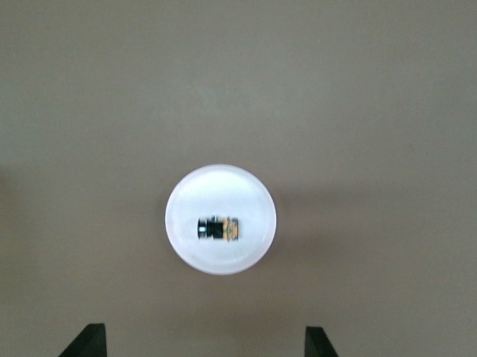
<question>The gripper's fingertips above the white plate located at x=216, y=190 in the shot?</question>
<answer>no</answer>
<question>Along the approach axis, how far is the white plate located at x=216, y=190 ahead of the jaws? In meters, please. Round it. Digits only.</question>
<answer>0.41</answer>
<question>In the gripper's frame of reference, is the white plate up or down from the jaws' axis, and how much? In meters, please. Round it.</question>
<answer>0.05 up</answer>
